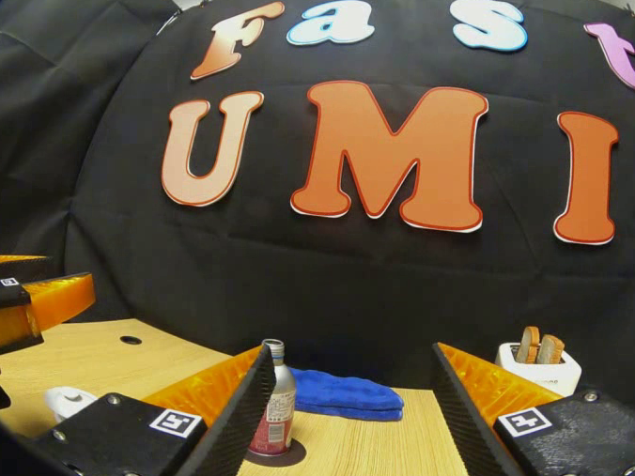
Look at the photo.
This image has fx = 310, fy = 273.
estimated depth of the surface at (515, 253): 18.1 inches
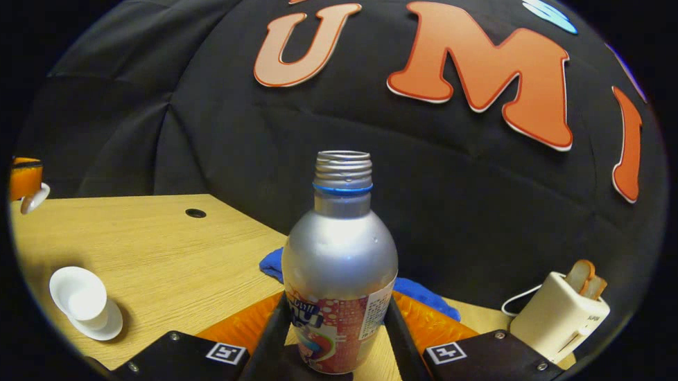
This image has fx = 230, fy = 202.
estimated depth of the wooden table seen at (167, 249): 11.9 inches
